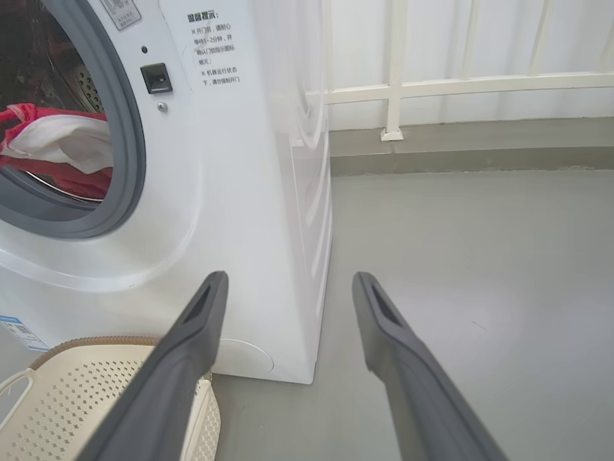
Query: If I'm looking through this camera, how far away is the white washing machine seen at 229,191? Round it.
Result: 27 cm
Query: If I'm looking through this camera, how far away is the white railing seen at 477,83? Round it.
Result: 92 cm
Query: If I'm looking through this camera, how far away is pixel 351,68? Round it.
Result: 97 cm
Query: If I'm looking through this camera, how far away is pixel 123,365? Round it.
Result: 45 cm
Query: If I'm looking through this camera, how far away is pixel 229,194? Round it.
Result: 27 cm
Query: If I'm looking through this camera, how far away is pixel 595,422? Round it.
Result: 42 cm
